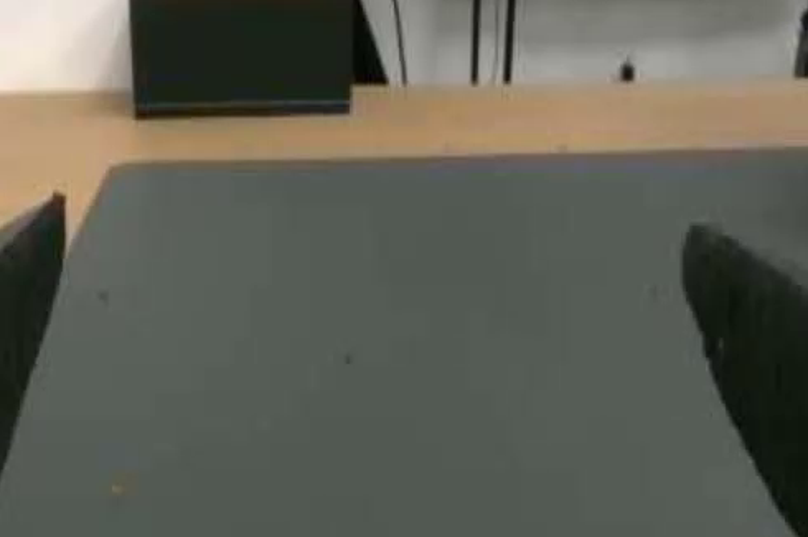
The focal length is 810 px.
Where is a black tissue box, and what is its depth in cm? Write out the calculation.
Location: (220, 42)
Edges: (130, 44), (351, 38)
Span in pixels = √((351 − 130)² + (44 − 38)²) = 221 px
Physical span ≈ 20.1 cm
Depth = focal length × physical span ÷ span in pixels = 810 × 20.1 ÷ 221 = 73.7 cm
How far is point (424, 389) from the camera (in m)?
0.348
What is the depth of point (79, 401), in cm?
34.4
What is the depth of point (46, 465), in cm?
30.9
